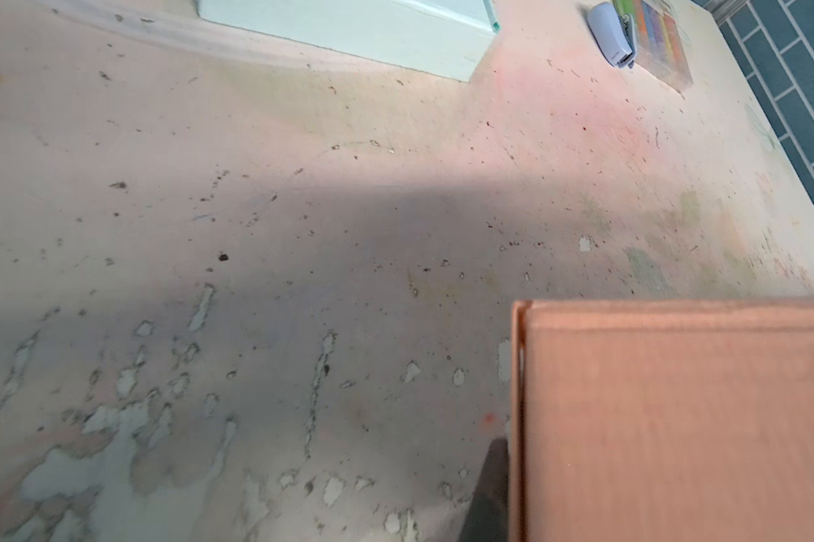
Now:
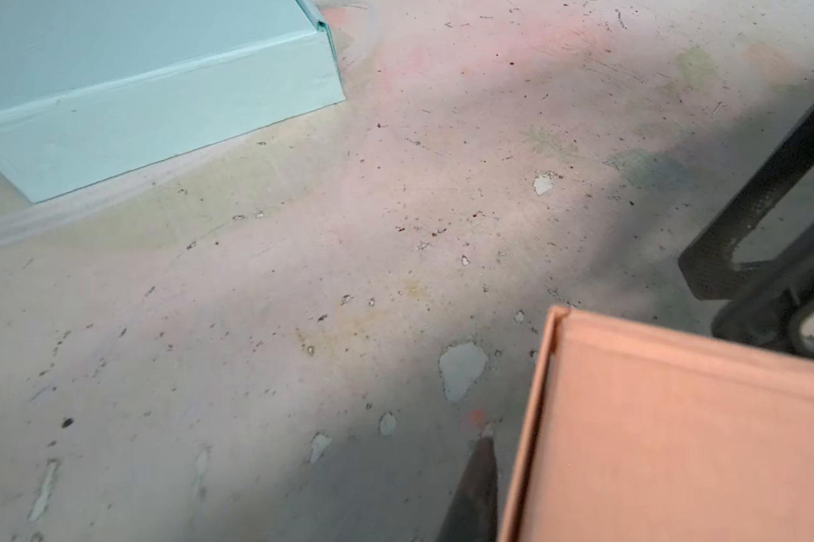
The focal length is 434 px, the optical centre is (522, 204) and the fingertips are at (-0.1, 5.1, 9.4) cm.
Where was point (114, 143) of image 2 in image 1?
[302, 16]
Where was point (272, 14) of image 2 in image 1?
out of view
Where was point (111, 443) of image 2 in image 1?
[258, 293]
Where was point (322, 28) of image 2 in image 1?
[496, 29]
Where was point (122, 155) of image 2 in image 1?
[297, 26]
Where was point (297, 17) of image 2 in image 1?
[479, 6]
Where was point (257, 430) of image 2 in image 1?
[370, 337]
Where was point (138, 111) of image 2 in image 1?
[338, 5]
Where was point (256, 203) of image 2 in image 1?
[389, 138]
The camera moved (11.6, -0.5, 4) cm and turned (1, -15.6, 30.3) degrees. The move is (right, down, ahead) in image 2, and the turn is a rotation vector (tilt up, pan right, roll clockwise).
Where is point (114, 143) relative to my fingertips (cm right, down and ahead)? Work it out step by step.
In image 1: (302, 16)
Lens distortion: small
With the camera's turn undone = (302, 16) rotated by (-1, 15.6, -30.3) degrees = (378, 137)
Disparity in x = 378 - 114 = 264 px
Pixels from centre = 378 - 522 = -144 px
Depth = (focal length · move right - pixels from centre · move ahead) / disparity = (434 · 11.6 - (-144) · 4) / 264 = (5034.4 - (-576)) / 264 = 5610.4 / 264 = 21.3 cm
Right of the camera = (x - centre x) · depth / focal length = (114 - 522) · 21.3 / 434 = -20.0 cm
Down from the camera = (y - centre y) · depth / focal length = (143 - 204) · 21.3 / 434 = -3.0 cm
From the fingertips = (right, down, depth) - fingertips = (-20.0, -3.0, 21.3) - (-0.1, 5.1, 9.4) = (-19.9, -8.1, 11.9) cm
Between the fingers? no
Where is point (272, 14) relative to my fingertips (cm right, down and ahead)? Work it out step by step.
In image 1: out of view, so can't triangulate
Depth ≈ 23.9 cm
Right of the camera ≈ -13.8 cm
Down from the camera ≈ -9.9 cm
From the fingertips = (right, down, depth) - fingertips = (-13.8, -9.9, 23.9) - (-0.1, 5.1, 9.4) = (-13.7, -15.0, 14.5) cm
Between the fingers? no
